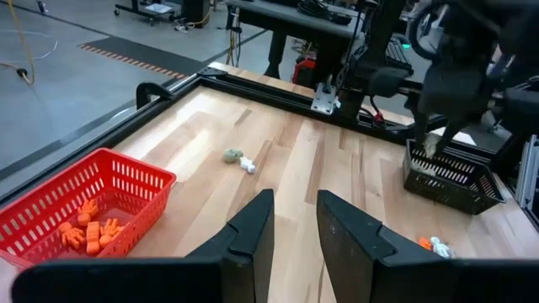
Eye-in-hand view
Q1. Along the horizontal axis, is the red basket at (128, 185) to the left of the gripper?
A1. yes

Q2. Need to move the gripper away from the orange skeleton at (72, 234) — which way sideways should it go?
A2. right

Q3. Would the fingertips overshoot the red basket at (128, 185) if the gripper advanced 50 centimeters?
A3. yes

